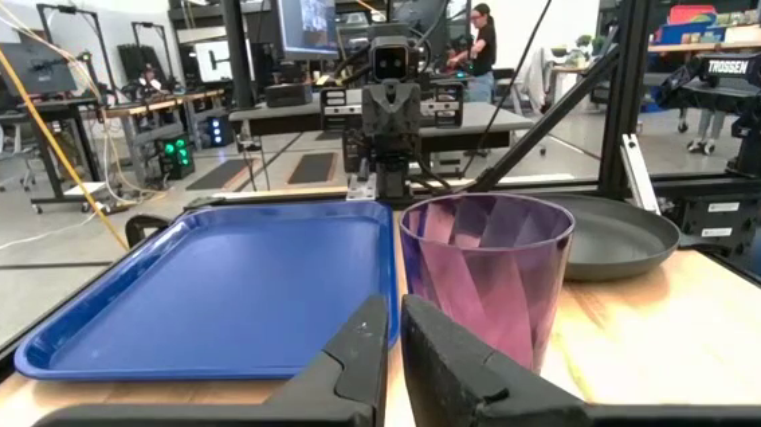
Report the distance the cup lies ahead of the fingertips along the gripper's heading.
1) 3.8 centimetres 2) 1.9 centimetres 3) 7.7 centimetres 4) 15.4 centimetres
3
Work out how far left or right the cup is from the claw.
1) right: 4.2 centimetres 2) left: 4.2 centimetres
1
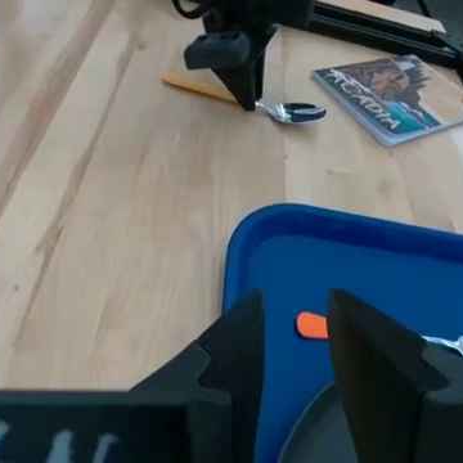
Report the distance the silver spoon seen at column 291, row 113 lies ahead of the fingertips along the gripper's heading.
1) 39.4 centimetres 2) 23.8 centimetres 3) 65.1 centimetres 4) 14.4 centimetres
1
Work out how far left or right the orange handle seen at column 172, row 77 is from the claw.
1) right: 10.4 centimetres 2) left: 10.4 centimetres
2
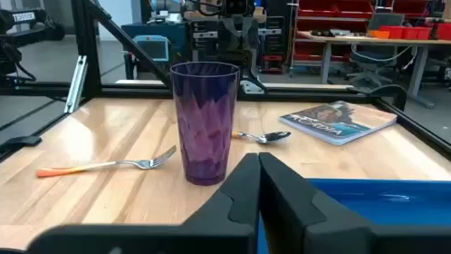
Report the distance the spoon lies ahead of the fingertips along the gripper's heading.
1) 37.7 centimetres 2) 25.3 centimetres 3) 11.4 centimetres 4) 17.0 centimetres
1
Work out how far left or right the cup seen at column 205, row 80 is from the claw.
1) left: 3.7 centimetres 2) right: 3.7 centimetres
1
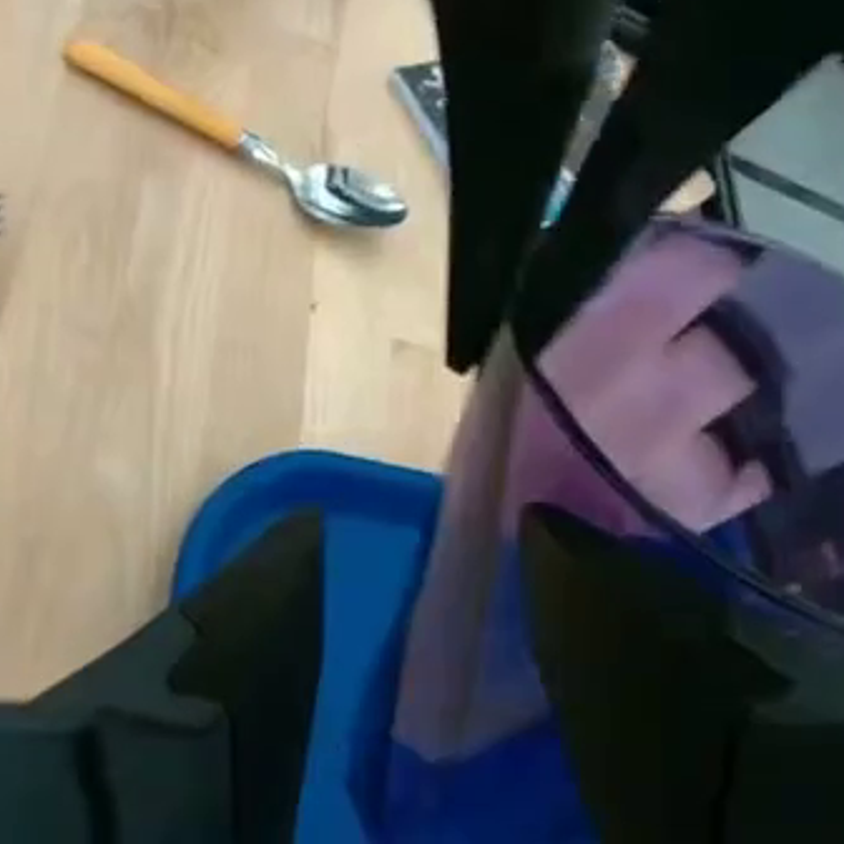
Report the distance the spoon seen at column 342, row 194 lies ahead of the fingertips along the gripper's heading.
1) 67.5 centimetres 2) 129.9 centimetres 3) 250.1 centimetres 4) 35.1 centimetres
4
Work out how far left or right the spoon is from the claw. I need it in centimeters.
left: 1.1 centimetres
